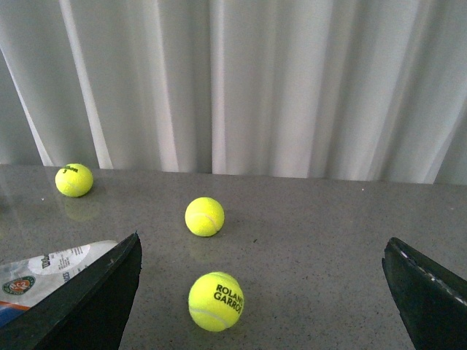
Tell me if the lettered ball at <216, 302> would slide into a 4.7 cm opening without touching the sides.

No.

